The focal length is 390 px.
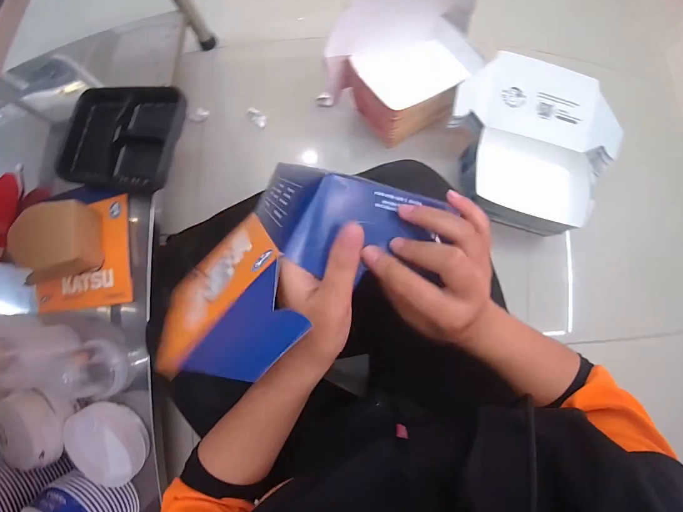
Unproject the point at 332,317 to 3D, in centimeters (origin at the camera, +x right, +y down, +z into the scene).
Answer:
(-0.5, 3.8, 23.4)

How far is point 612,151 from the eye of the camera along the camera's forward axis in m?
0.50

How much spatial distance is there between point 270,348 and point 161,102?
0.49 meters

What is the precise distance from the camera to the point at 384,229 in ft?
0.86

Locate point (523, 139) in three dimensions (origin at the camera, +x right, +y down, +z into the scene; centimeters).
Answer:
(28.8, -18.2, 53.8)

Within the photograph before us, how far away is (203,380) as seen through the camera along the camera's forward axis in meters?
0.49

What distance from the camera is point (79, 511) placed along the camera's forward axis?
366 mm

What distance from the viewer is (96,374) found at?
0.50 m

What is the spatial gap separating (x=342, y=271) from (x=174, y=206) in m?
0.56

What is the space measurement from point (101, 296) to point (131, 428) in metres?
0.21

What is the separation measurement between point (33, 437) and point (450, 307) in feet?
1.92

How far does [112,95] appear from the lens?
20.90 inches

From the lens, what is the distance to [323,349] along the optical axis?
24.9 cm

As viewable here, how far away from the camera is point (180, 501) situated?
0.28m

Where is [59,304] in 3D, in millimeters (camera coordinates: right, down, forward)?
(-479, 80, 527)

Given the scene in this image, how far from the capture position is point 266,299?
0.756 feet
